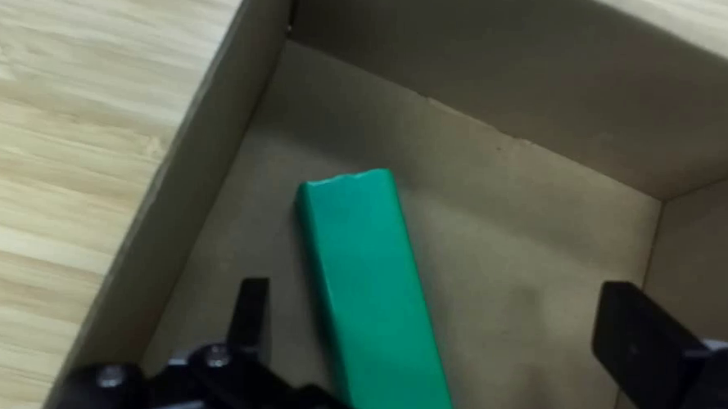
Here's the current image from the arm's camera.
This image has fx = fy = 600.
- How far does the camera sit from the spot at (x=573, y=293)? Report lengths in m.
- approx. 0.198 m
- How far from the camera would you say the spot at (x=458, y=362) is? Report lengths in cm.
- approx. 18.4 cm
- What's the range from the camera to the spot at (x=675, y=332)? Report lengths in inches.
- approx. 5.2 in
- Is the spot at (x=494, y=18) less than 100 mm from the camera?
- no
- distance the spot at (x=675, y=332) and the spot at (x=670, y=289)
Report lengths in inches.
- approx. 2.7 in
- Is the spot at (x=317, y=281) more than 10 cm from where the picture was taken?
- yes
